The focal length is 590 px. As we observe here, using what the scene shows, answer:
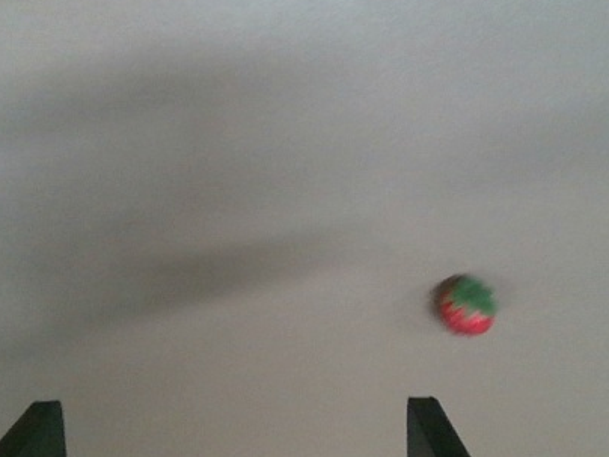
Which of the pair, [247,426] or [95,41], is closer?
[95,41]

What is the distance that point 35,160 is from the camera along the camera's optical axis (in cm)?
30.6

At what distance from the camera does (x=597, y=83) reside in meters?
0.322

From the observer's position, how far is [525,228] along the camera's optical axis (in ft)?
1.144

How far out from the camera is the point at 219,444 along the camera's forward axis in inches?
14.98

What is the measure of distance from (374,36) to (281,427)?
0.246 metres

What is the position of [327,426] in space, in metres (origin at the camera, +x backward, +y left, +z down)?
(-0.383, -0.015, 0.127)

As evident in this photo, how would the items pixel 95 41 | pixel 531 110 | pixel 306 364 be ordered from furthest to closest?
pixel 306 364
pixel 531 110
pixel 95 41

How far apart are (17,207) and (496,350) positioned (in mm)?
299

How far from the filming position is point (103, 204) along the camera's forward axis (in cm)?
31.8

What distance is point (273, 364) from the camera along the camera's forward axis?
36.4 centimetres

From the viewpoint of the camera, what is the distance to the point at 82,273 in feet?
1.086

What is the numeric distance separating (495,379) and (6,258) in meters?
0.307

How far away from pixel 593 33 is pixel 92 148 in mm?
275

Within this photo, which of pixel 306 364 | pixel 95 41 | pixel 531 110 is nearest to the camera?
pixel 95 41

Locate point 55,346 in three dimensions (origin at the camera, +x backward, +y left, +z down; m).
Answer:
(-0.345, 0.150, 0.070)

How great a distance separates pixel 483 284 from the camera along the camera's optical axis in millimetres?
359

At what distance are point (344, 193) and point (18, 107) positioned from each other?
0.594 ft

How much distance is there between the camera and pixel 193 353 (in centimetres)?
35.6

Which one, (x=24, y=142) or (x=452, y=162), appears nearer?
(x=24, y=142)

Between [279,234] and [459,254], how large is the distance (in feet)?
0.351

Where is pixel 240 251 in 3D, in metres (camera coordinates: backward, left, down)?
(-0.336, 0.037, 0.013)

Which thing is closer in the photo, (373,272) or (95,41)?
(95,41)
